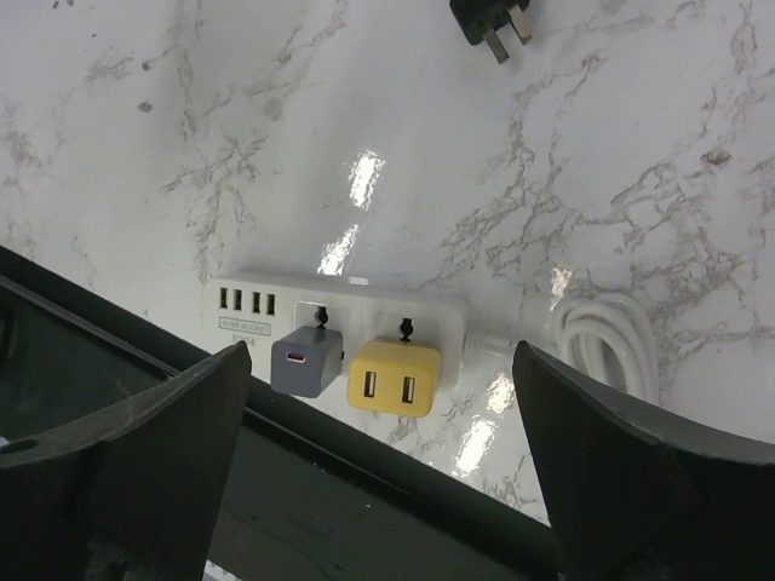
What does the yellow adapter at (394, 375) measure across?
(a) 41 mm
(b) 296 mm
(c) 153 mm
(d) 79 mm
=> a
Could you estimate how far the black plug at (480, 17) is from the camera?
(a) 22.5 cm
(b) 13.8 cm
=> a
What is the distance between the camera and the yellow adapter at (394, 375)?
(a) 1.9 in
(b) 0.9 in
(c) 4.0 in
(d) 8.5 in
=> d
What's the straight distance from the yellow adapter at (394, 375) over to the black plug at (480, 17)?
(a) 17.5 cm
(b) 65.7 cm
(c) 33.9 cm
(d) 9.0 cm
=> a
